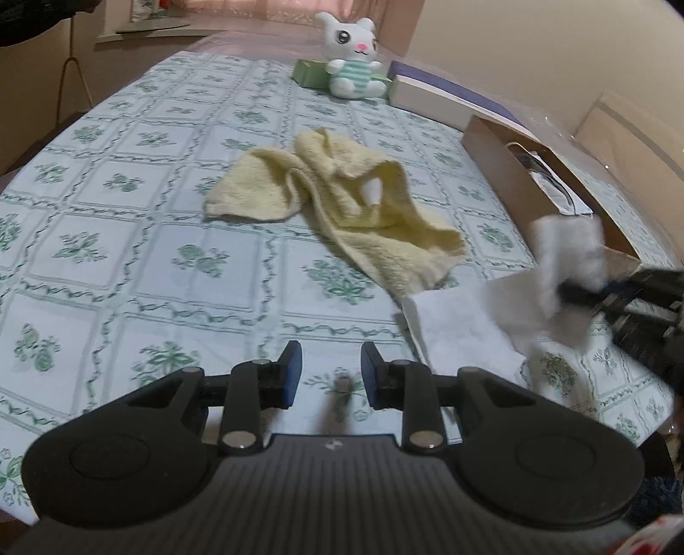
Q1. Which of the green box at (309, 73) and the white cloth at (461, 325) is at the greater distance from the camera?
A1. The green box.

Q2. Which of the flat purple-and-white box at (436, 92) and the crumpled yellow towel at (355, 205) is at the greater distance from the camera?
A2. The flat purple-and-white box.

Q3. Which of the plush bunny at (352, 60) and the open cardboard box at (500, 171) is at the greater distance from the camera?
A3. The plush bunny.

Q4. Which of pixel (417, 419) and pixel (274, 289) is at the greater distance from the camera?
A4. Pixel (274, 289).

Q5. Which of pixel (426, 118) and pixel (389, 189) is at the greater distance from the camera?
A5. Pixel (426, 118).

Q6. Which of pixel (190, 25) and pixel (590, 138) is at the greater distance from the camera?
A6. Pixel (590, 138).

